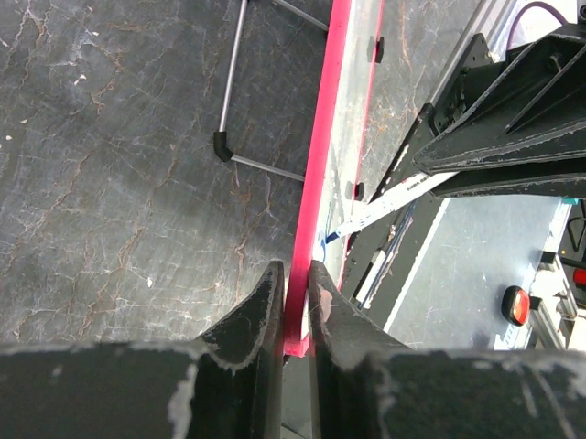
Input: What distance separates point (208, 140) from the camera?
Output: 32.7 centimetres.
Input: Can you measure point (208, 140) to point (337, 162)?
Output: 18.7 centimetres.
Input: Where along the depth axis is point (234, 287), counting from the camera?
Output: 35.1 centimetres.
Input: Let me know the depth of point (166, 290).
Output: 31.1 centimetres.
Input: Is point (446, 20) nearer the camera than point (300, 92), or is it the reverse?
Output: Point (300, 92).
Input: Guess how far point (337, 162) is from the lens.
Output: 16.6 centimetres.
